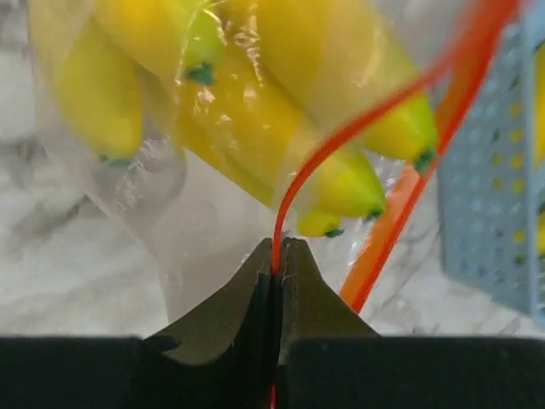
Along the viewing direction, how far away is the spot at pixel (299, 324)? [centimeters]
about 8.4 centimeters

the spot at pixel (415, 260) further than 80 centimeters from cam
nope

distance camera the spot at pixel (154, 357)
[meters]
about 0.038 meters

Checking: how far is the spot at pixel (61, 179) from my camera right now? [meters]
about 0.246 meters

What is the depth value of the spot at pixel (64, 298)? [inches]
about 10.0 inches

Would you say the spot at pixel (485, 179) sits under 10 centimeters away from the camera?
nope

